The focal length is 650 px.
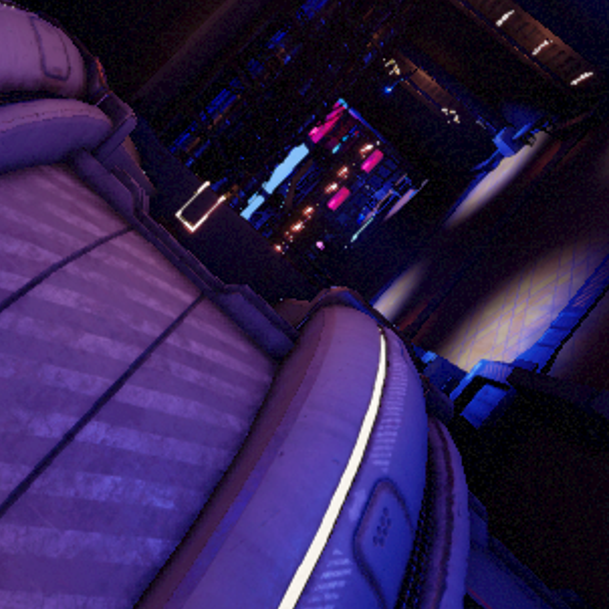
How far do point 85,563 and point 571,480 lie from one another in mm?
8263

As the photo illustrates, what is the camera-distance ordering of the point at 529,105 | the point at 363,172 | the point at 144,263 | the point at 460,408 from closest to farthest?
the point at 144,263 → the point at 460,408 → the point at 529,105 → the point at 363,172

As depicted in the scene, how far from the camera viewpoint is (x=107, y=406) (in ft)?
15.4

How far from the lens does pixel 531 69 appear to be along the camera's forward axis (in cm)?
2582

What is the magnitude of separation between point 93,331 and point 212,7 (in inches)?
345

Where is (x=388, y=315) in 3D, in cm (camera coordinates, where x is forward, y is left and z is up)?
(2707, -319, -20)

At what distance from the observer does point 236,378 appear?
578 centimetres

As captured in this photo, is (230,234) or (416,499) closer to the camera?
(416,499)

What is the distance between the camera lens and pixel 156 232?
6630mm

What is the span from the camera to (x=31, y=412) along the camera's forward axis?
438 centimetres

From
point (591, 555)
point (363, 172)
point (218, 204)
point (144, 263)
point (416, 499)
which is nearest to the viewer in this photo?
point (416, 499)

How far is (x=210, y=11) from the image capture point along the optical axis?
37.4ft

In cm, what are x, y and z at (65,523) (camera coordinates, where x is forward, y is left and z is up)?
(430, 154, -135)

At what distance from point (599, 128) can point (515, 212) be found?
381 cm

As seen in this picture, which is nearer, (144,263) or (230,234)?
(144,263)

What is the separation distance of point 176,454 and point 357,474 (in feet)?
4.24

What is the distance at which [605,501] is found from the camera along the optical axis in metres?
9.82

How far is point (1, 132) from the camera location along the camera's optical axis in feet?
15.2

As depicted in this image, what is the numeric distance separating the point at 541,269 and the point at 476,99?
15784mm

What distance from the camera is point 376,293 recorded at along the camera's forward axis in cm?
3229

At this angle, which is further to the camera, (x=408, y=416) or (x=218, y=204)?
(x=218, y=204)

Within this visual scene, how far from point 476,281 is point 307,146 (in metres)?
29.5

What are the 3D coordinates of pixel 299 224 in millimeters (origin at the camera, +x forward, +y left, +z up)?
(61892, 665, 7906)
